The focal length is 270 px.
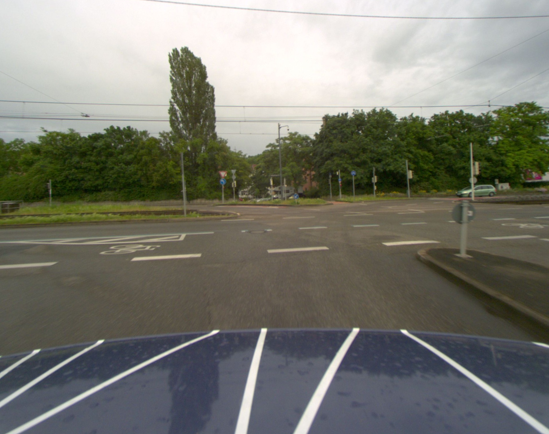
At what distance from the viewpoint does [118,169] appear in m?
32.1

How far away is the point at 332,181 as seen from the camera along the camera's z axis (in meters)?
41.2

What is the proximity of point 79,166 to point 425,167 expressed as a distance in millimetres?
46280

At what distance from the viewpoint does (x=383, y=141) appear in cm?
3911

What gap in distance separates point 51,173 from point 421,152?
49136 mm

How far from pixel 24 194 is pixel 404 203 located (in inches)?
1672

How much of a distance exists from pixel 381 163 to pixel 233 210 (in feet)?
89.0

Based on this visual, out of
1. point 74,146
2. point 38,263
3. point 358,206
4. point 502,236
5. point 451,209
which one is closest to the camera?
point 38,263

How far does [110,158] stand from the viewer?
37.5 metres

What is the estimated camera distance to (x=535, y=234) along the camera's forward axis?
9.06m

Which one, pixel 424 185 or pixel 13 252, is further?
pixel 424 185

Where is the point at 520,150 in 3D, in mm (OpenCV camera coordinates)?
(37852, -10323, 42732)

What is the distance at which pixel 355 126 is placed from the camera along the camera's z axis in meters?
39.3

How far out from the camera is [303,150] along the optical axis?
42.9 metres

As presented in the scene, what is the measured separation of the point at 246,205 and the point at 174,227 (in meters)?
13.8

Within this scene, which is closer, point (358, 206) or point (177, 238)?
point (177, 238)

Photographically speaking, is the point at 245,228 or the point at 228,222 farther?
the point at 228,222

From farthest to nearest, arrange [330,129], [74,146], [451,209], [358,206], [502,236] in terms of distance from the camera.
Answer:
1. [330,129]
2. [74,146]
3. [358,206]
4. [451,209]
5. [502,236]

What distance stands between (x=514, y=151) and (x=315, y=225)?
48.0 meters

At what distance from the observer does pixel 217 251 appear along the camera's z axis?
7.14 m

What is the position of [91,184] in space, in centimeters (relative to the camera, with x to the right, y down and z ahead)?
(-2273, -400, 3270)

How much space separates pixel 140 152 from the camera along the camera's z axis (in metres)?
33.6

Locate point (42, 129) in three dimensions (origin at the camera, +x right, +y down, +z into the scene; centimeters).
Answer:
(-2999, -1130, 3311)
